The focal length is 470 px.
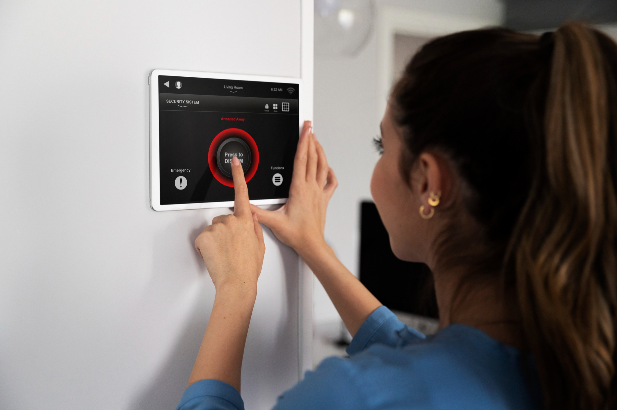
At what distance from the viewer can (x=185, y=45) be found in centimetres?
57

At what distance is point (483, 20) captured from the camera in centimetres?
288

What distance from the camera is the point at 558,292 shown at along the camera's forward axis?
1.34 feet

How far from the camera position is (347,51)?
1.73 m

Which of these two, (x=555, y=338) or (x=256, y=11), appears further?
(x=256, y=11)

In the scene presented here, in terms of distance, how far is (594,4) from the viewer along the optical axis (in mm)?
2459

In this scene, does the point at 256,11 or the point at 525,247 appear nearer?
the point at 525,247

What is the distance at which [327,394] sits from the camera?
0.44m

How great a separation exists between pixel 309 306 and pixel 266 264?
0.10m

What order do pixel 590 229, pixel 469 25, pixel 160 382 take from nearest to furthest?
pixel 590 229, pixel 160 382, pixel 469 25

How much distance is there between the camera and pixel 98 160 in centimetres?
53

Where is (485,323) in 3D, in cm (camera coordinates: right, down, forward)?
(18, 12, 49)

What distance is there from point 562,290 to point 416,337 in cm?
30

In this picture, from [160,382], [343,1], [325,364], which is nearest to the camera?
[325,364]

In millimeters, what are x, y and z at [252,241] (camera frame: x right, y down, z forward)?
(-74, 48, 614)

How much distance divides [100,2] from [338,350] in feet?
6.32

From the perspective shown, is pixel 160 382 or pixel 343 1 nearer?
pixel 160 382

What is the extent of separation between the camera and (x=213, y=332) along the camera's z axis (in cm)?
57

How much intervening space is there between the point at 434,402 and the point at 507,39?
0.37m

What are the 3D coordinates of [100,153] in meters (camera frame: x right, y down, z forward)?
(-0.24, -0.06, 0.53)

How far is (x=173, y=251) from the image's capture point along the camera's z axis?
23.3 inches

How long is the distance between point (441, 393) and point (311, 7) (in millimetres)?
524

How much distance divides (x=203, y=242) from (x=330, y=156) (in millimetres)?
1861
